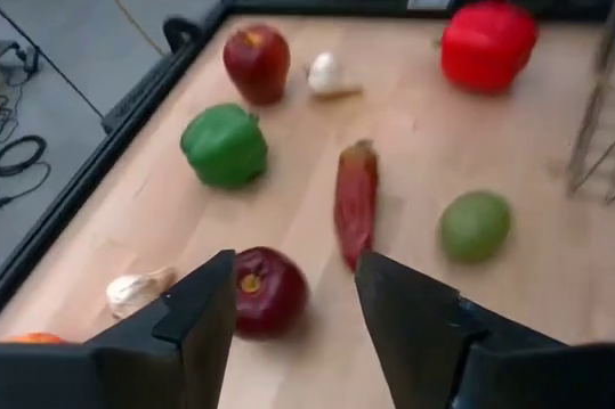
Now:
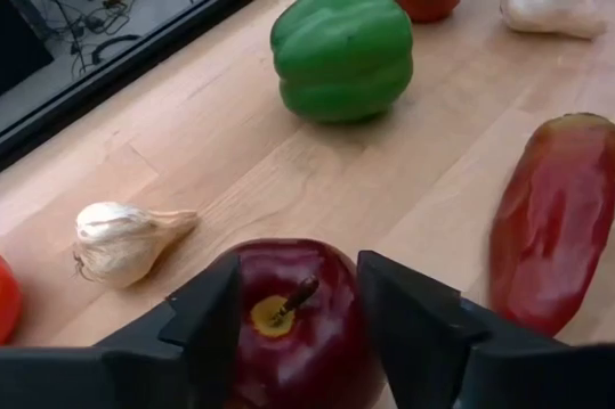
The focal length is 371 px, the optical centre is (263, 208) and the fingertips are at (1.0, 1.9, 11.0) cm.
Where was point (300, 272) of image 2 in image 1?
[255, 262]
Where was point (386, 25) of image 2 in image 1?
[243, 129]
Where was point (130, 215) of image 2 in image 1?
[139, 279]
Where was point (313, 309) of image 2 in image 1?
[266, 274]
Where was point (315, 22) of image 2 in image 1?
[205, 137]
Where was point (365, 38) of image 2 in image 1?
[234, 138]
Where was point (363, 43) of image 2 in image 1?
[234, 141]
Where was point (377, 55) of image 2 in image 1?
[244, 144]
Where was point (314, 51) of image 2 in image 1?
[210, 152]
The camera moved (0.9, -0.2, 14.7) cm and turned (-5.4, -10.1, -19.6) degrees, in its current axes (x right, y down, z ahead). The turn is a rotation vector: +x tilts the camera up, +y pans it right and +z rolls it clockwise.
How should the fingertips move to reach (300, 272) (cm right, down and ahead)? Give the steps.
Match in image 1: (255, 262)
Lens distortion: small
Corrected for the turn = (255, 262) rotated by (5.4, 10.1, 19.6) degrees = (308, 233)
Parallax in y = 233 − 272 = -39 px
Pixels from centre = 233 − 208 = 25 px
Depth = (focal length × move down − pixels from centre × move ahead) / parallax = (371 × (-0.2) − 25 × 14.7) / (-39) = (-74.2 − 367.5) / (-39) = -441.7 / (-39) = 11.3 cm
Right of the camera = (x − centre x) × depth / focal length = (300 − 263) × 11.3 / 371 = 1.1 cm
Down from the camera = (y − centre y) × depth / focal length = (272 − 208) × 11.3 / 371 = 1.9 cm
From the fingertips = (right, down, depth) − fingertips = (1.1, 1.9, 11.3) − (1.0, 1.9, 11.0) = (0.1, 0.0, 0.3) cm
Between the fingers? yes
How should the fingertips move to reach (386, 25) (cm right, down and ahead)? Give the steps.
Match in image 1: (243, 129)
Lens distortion: small
Corrected for the turn = (243, 129) rotated by (5.4, 10.1, 19.6) degrees = (343, 100)
Parallax in y = 100 − 25 = 75 px
Pixels from centre = 100 − 208 = -108 px
Depth = (focal length × move down − pixels from centre × move ahead) / parallax = (371 × (-0.2) − (-108) × 14.7) / 75 = (-74.2 − (-1587.6)) / 75 = 1513.4 / 75 = 20.2 cm
Right of the camera = (x − centre x) × depth / focal length = (386 − 263) × 20.2 / 371 = 6.7 cm
Down from the camera = (y − centre y) × depth / focal length = (25 − 208) × 20.2 / 371 = -10.0 cm
From the fingertips = (right, down, depth) − fingertips = (6.7, -10.0, 20.2) − (1.0, 1.9, 11.0) = (5.7, -11.9, 9.2) cm
Between the fingers? no
